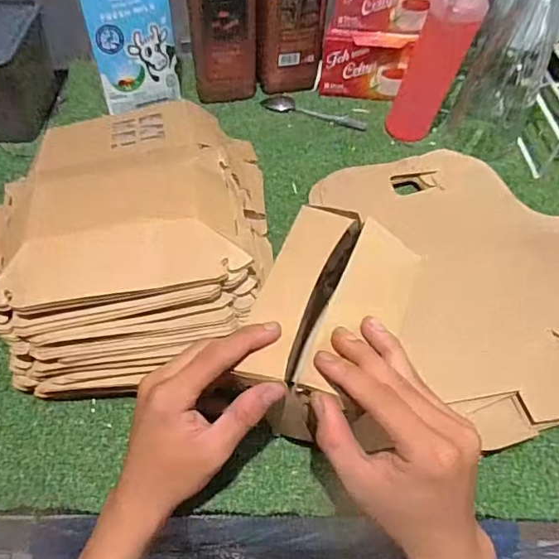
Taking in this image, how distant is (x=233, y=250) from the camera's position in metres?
0.351

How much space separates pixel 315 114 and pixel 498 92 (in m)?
0.198

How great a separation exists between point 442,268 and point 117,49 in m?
0.425

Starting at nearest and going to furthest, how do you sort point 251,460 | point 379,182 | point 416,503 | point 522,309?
point 416,503
point 251,460
point 522,309
point 379,182

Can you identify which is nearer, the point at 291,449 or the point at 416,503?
the point at 416,503

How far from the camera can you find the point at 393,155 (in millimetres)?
586

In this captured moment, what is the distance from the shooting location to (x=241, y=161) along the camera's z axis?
0.535 meters

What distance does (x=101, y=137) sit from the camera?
0.465m

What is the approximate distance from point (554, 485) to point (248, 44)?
0.534m

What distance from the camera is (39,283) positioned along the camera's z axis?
1.065ft

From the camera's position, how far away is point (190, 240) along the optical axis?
347mm

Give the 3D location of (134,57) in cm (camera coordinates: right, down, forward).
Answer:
(-17.1, -25.2, 58.3)

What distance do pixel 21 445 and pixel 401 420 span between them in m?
0.282

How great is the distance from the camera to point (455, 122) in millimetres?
605

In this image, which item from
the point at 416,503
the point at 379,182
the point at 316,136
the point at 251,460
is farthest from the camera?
the point at 316,136

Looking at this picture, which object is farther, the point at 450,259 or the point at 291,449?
the point at 450,259

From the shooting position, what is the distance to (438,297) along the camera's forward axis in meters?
0.440

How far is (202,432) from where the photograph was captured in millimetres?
285

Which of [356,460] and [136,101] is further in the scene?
[136,101]

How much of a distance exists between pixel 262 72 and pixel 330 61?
3.24 inches

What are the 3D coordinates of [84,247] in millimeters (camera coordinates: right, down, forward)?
(-139, -22, 337)

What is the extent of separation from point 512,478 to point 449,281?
169 mm

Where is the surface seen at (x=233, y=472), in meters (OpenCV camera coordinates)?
(-0.034, 0.143, 0.343)
